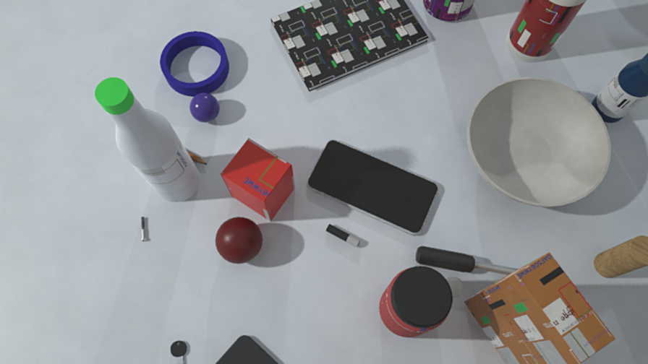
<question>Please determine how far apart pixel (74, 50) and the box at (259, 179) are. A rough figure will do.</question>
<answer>Just about 38 cm.</answer>
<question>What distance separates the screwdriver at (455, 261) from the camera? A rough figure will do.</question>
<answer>The depth is 63 cm.</answer>
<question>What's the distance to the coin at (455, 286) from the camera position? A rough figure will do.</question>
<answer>Roughly 65 cm.</answer>
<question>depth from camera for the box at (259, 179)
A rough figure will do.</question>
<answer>Around 61 cm.</answer>
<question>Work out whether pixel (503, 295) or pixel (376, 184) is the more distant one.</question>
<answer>Pixel (376, 184) is further.</answer>
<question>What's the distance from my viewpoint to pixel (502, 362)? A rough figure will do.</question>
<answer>Depth: 62 cm.</answer>
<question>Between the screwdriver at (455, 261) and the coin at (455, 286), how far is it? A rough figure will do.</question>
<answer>3 cm</answer>
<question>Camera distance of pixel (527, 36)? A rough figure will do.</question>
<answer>Pixel (527, 36) sits about 72 cm away.</answer>
